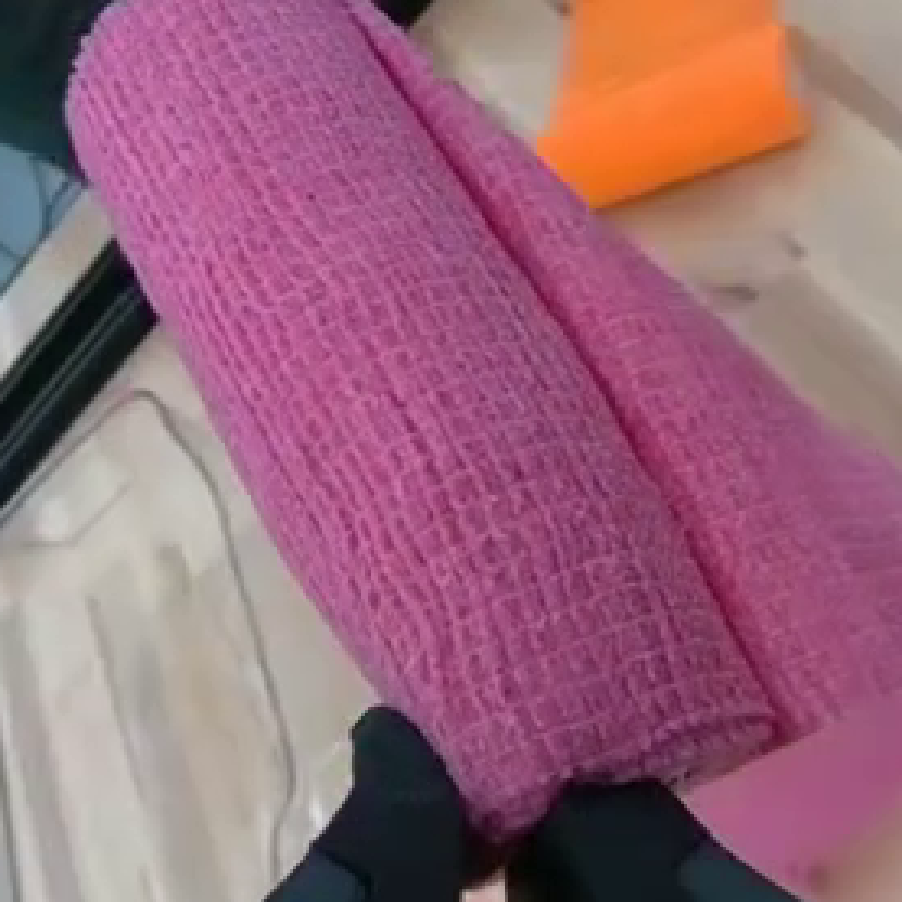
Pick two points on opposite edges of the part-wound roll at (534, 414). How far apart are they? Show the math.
Real size ≈ 5.2 cm
Endpoints: (344, 644), (656, 268)
Apparent size = √((656 - 344)² + (644 - 268)²) = 489 px
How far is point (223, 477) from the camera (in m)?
0.57
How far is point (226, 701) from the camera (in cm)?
52.6
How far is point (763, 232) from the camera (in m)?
0.40
